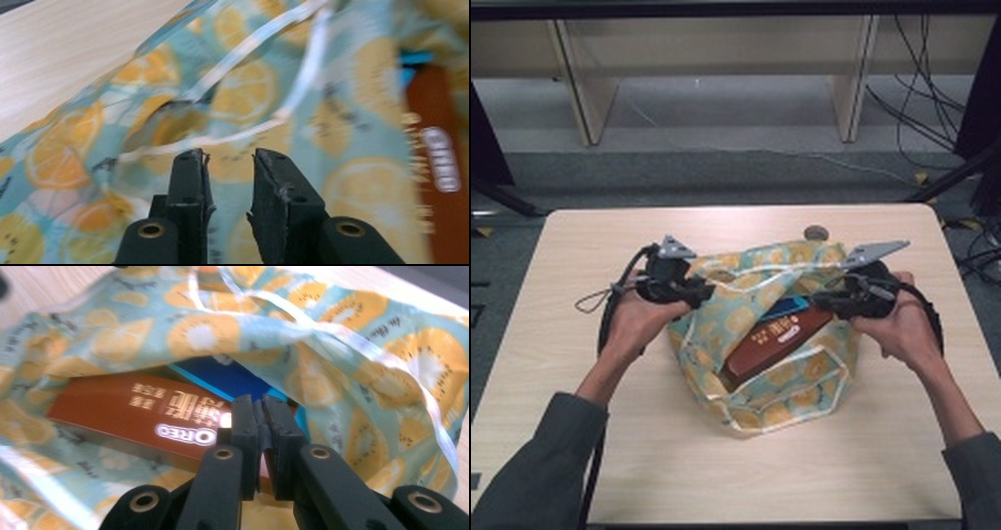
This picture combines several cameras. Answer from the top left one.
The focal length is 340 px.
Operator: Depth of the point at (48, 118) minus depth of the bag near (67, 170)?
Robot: Approximately 5.5 centimeters
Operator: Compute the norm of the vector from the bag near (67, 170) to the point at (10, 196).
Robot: Approximately 3.0 centimeters
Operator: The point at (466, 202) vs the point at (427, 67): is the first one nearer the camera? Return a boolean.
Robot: True
